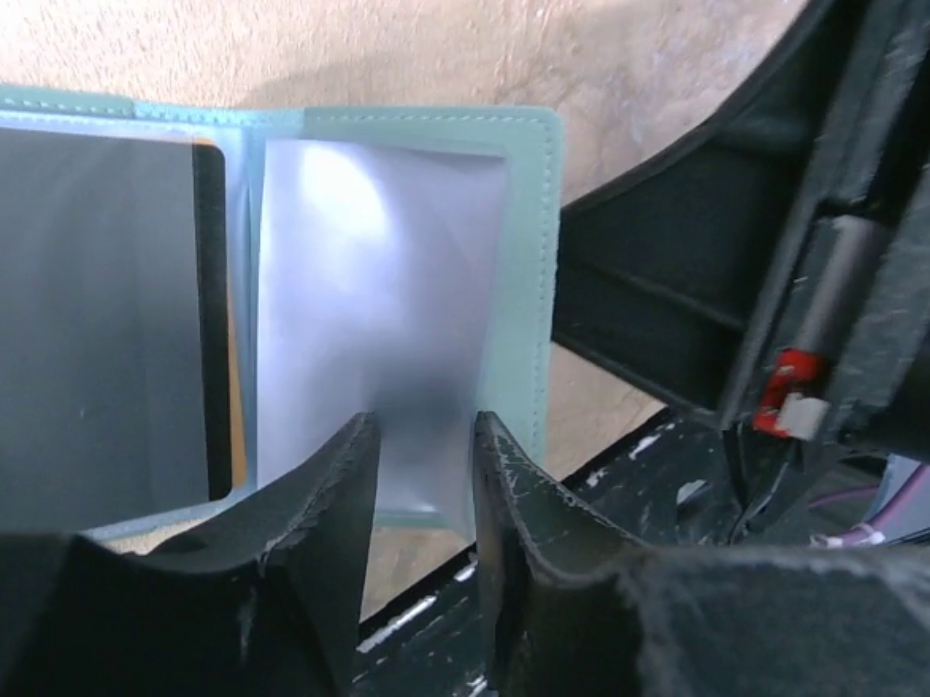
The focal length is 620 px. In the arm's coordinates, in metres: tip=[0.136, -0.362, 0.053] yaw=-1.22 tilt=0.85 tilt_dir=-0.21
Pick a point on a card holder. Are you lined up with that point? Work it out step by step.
Card holder: at (445, 142)
Spot straight below the gripper: (416, 421)
Error right in the image ≈ 0.003 m
Error up in the image ≈ 0.065 m
Image right, in the arm's axes = (cos(yaw), sin(yaw)) = (cos(-1.22), sin(-1.22)) = (0.344, -0.939)
Image up, in the arm's axes = (-sin(yaw), cos(yaw)) = (0.939, 0.344)
Move = error right × image right + error up × image up = 0.003 × (0.344, -0.939) + 0.065 × (0.939, 0.344) = (0.062, 0.020) m
Goal = tip + move = (0.136, -0.362) + (0.062, 0.020) = (0.198, -0.342) m
Length of the move = √(0.062² + 0.020²) = 0.065 m
Lined up (within 0.02 m)? 0.065 ≥ 0.02, so no
